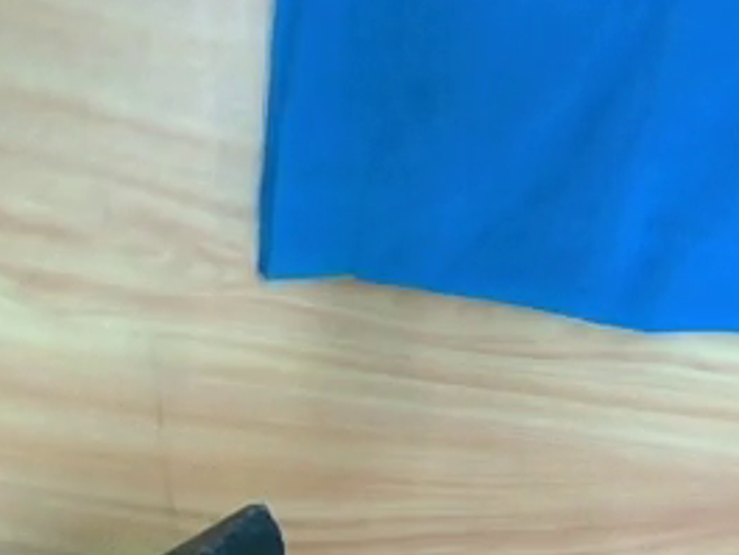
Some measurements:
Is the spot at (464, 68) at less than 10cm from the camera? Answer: no
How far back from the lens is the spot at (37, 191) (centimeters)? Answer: 23.5cm
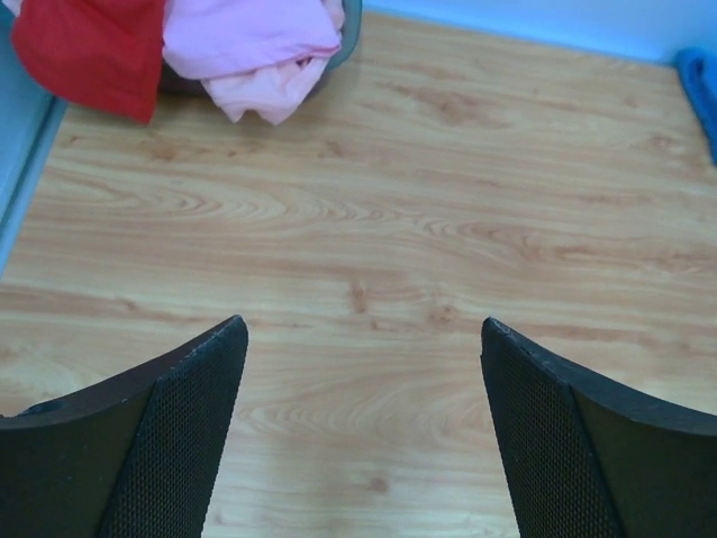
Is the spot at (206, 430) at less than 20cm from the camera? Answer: yes
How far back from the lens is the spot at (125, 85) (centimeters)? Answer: 41.2cm
